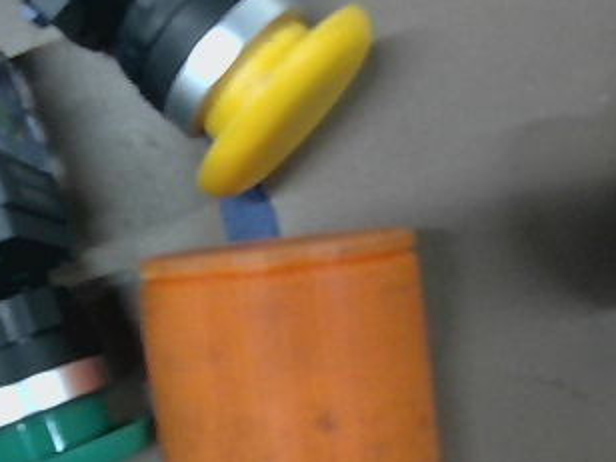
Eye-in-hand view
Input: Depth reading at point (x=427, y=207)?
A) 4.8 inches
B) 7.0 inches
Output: B) 7.0 inches
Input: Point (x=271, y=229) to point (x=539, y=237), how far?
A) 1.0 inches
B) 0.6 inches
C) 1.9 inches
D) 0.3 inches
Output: C) 1.9 inches
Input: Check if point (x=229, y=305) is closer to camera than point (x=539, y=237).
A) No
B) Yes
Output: B) Yes
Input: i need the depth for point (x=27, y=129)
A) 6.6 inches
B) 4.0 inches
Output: A) 6.6 inches
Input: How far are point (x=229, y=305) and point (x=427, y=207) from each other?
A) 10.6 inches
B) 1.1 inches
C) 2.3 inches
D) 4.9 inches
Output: C) 2.3 inches
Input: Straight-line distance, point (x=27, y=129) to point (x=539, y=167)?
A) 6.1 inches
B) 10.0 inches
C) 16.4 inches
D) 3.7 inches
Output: D) 3.7 inches
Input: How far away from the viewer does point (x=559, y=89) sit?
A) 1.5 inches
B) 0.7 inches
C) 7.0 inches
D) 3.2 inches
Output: C) 7.0 inches
